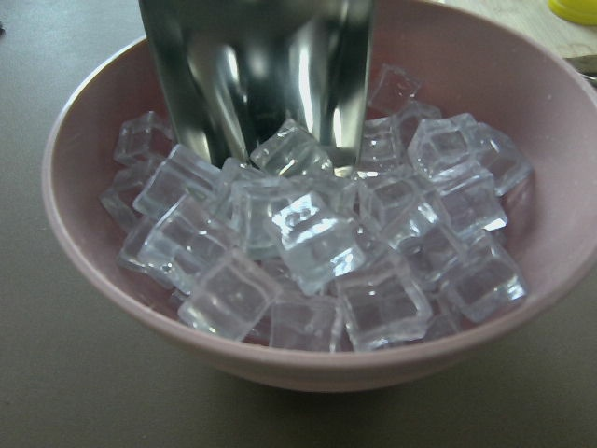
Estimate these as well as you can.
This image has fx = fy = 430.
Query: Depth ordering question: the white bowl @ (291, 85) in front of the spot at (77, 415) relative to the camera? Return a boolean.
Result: I can't answer that: there isn't a white bowl in the photo.
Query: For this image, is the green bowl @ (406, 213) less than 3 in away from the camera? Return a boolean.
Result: There isn't a green bowl in this view.
Query: Which object has the greater depth, the spot at (193, 160) or the spot at (427, 381)?
Result: The farther one is the spot at (427, 381).
Query: Give an estimate of the distance between the spot at (154, 248) and the spot at (463, 137).
Result: 5.5 in
Query: Estimate depth: the pink bowl @ (74, 233).
Result: It's roughly 5.3 in from the lens.
